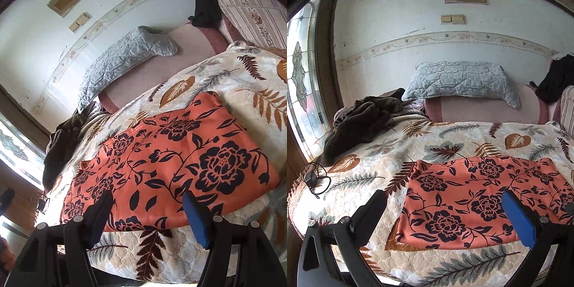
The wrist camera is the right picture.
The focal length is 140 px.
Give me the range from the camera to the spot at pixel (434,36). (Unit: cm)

Around 75.9 cm.

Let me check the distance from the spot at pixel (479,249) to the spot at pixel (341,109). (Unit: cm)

Around 90.9 cm.

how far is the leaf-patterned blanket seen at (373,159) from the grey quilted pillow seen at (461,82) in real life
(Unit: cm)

Around 53.5 cm.

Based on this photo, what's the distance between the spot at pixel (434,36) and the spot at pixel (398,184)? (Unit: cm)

Around 97.9 cm.

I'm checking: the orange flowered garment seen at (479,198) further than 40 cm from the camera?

No.

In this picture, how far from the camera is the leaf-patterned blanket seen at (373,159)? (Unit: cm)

Around 48.0 cm.

